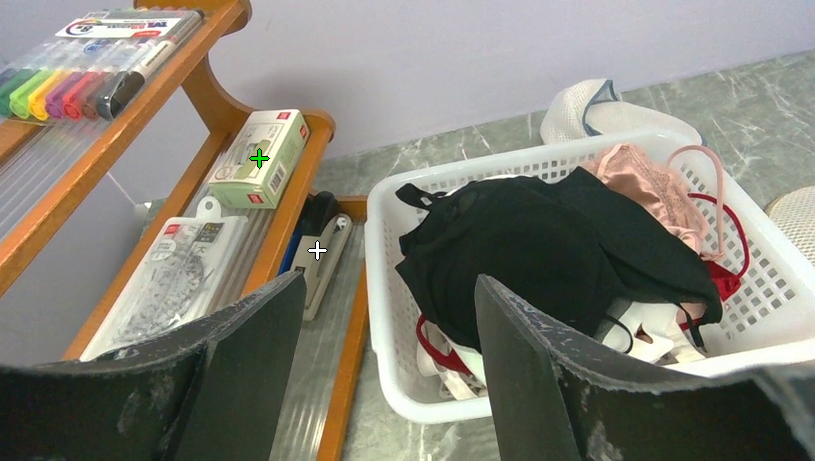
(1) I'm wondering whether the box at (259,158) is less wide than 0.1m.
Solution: yes
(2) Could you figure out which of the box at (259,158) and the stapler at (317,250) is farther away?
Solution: stapler
